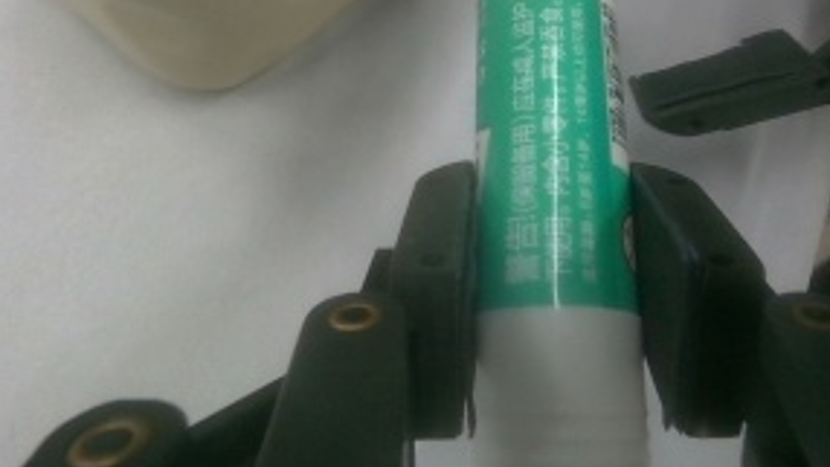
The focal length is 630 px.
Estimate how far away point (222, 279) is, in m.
0.143
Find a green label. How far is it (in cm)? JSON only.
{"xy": [552, 155], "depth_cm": 8.2}
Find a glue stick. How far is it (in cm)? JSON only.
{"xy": [561, 439], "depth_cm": 7.7}
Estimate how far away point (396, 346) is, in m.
0.062
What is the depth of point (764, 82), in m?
0.138
